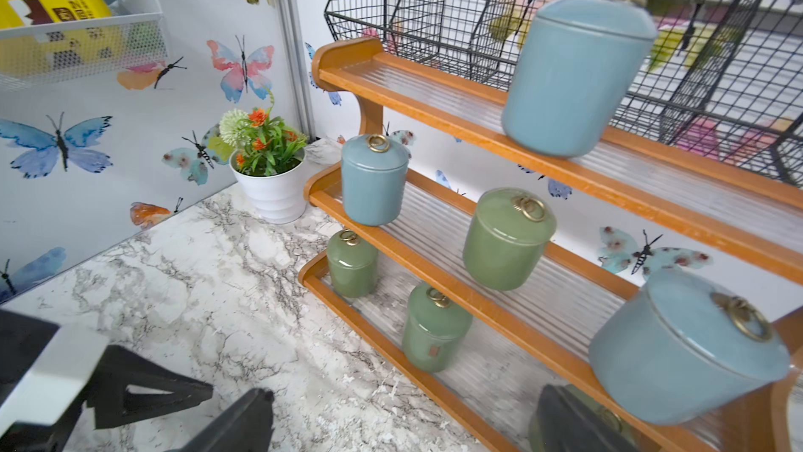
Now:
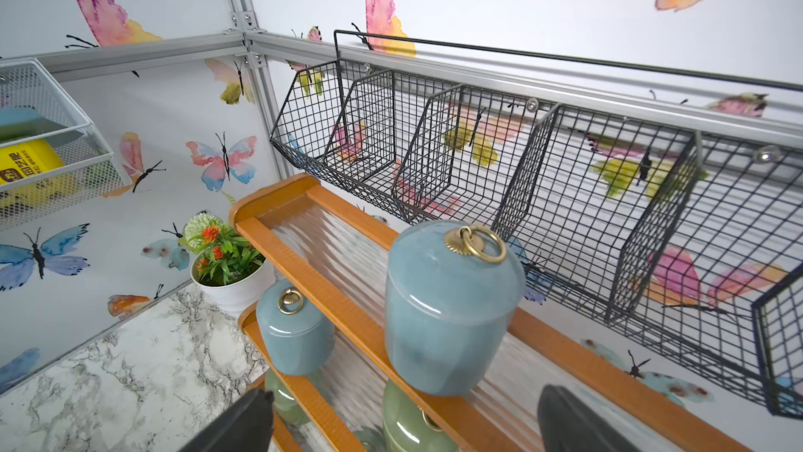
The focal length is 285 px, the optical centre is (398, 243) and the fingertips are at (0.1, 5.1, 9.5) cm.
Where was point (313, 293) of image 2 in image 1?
[423, 111]
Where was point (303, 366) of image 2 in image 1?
[381, 212]
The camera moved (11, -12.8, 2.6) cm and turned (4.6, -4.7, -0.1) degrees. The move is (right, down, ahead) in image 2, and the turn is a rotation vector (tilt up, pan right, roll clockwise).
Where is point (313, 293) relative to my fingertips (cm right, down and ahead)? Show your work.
Match in image 1: (423, 111)
Lens distortion: small, but non-square pixels can throw off triangulation
Depth by eye: about 23.3 cm
Right of the camera: about -6.9 cm
Down from the camera: about 3.8 cm
From the fingertips = (right, down, depth) - fingertips = (-6.9, 3.8, 23.3) - (0.1, 5.1, 9.5) = (-7.0, -1.3, 13.8) cm
Between the fingers? no
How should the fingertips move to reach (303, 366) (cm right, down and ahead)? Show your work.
Match in image 1: (381, 212)
Lens distortion: small, but non-square pixels can throw off triangulation
Depth by eye: about 30.1 cm
Right of the camera: about -10.1 cm
Down from the camera: about 12.1 cm
From the fingertips = (right, down, depth) - fingertips = (-10.1, 12.1, 30.1) - (0.1, 5.1, 9.5) = (-10.2, 7.0, 20.6) cm
Between the fingers? no
